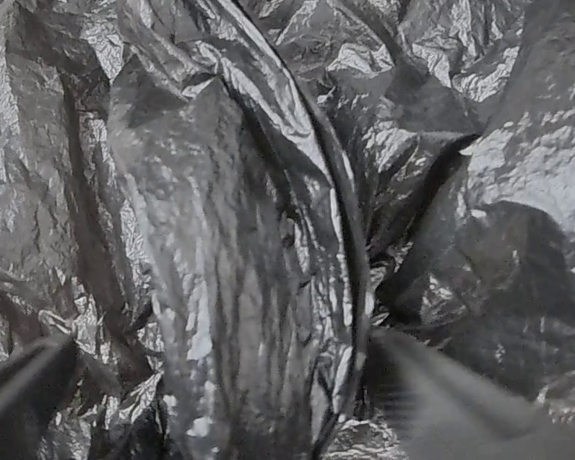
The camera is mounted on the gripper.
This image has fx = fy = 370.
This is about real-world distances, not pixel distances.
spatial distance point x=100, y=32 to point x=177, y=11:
73 mm
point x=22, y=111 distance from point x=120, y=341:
78 mm
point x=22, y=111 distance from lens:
95 mm
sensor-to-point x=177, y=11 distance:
79 mm
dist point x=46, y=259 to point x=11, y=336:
23 mm
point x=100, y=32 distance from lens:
126 mm
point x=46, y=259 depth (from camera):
89 mm
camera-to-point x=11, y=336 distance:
82 mm
